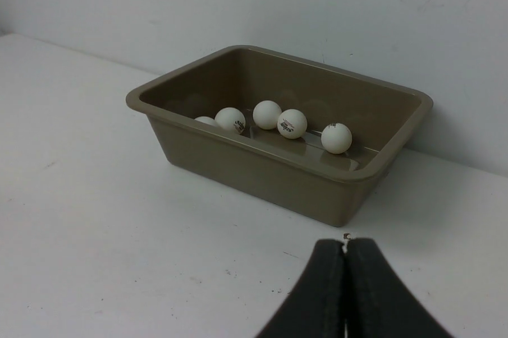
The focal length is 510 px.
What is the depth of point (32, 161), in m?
0.609
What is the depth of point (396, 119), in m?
0.652
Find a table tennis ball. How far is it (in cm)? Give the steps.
Location: (292, 120)
Edges: (277, 123), (307, 123)
Size in the image = 307 - 277 = 30 px
Physical size ≈ 4.0 cm
Distance = focal length · physical size / size in the image = 510 · 4.0 / 30 = 68.0 cm
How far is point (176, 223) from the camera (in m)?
0.531
